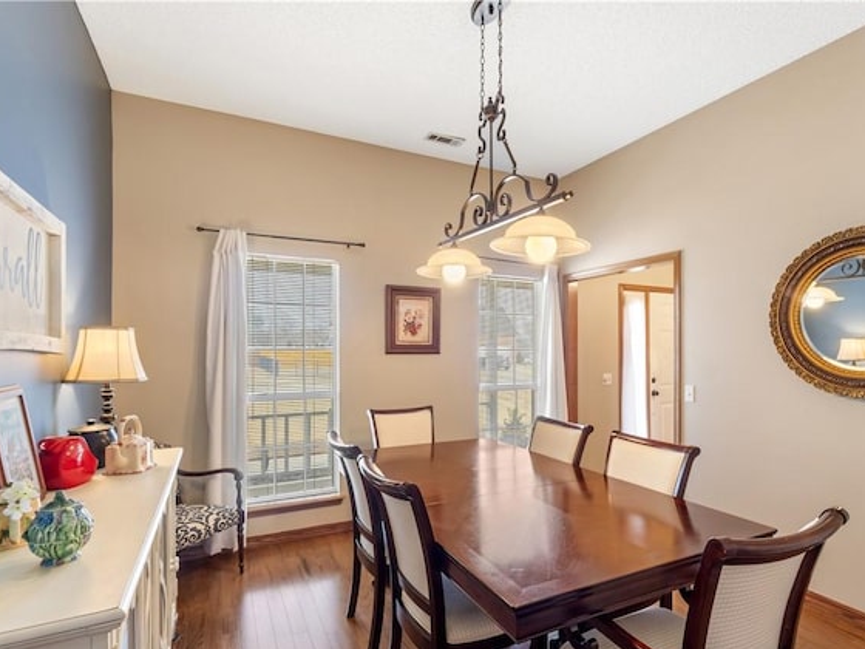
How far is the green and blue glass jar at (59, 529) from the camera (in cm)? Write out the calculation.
Endpoints: (81, 502), (40, 564)
Physical span ~ 16.5 cm
Span in pixels = sqrt((81 - 40)**2 + (564 - 502)**2) = 74 px
Focal length ~ 500 px
Depth = focal length * physical span / span in pixels = 500 * 16.5 / 74 = 111.5 cm
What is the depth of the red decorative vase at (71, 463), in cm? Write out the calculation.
Endpoints: (39, 462), (97, 462)
Physical span ~ 19.9 cm
Span in pixels = 97 - 39 = 58 px
Depth = focal length * physical span / span in pixels = 500 * 19.9 / 58 = 171.6 cm
